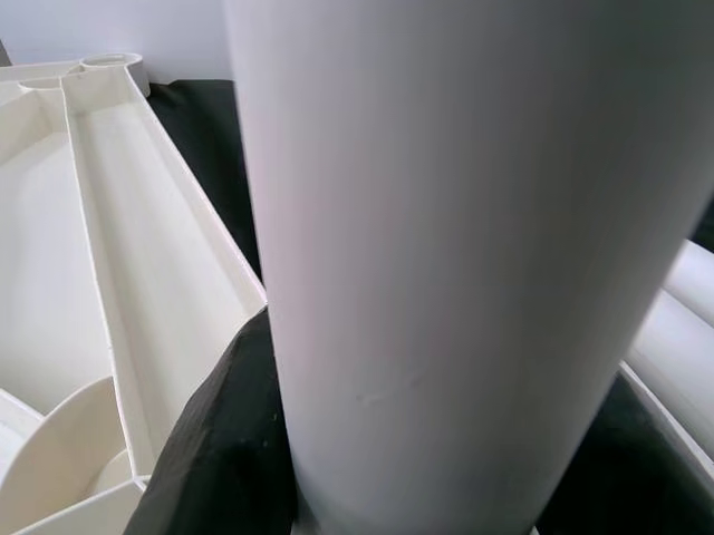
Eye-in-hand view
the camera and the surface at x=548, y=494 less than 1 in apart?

No.

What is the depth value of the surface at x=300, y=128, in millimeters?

46 mm.

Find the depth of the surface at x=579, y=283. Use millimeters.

49 mm.

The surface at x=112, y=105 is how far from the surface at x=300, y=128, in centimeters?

39.6 cm.

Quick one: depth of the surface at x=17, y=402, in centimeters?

13.0 cm.

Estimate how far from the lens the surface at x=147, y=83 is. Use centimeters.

40.1 cm.

